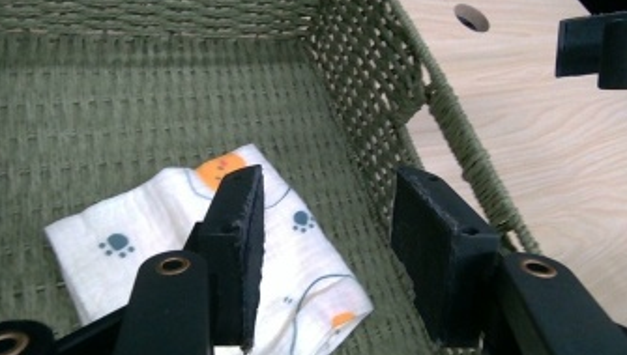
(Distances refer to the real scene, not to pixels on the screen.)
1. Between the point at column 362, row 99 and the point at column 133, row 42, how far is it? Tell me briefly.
Estimated: 186 mm.
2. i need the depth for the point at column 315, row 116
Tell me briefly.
Its depth is about 338 mm.
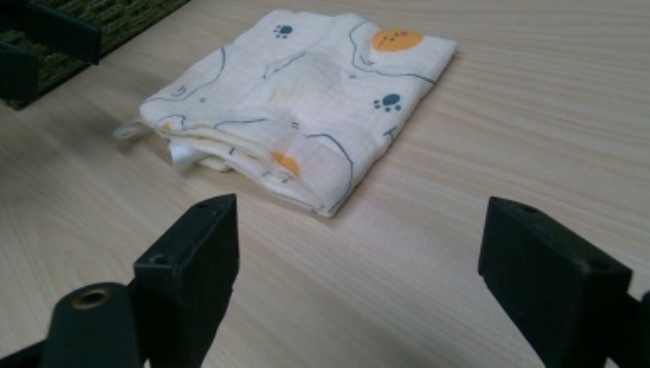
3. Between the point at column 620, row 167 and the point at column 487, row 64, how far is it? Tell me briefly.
Estimated: 95 mm.
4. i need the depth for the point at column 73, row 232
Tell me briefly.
Its depth is about 209 mm.
